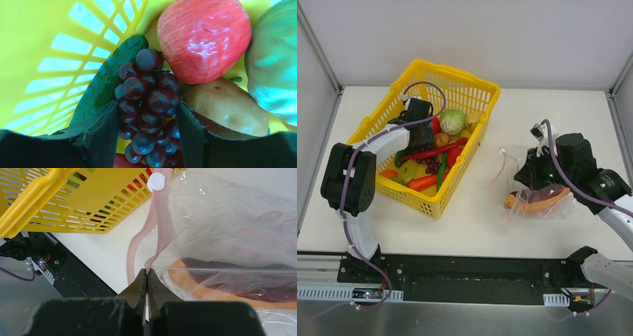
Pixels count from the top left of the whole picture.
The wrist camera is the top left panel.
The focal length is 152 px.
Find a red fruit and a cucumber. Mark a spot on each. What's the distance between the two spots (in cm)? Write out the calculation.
Red fruit: pixel (203, 38), depth ≈ 10.6 cm
Cucumber: pixel (108, 80), depth ≈ 14.9 cm
Gap across the image ≈ 8.3 cm
Depth gap = 14.9 − 10.6 = 4.3 cm
Straight-line distance = √(gap across the image² + depth gap²) = √(8.3² + 4.3²) = 9.3 cm
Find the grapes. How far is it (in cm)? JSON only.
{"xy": [149, 101], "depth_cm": 11.6}
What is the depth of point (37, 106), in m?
0.102
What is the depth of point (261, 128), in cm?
12.3
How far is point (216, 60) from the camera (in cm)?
11.3
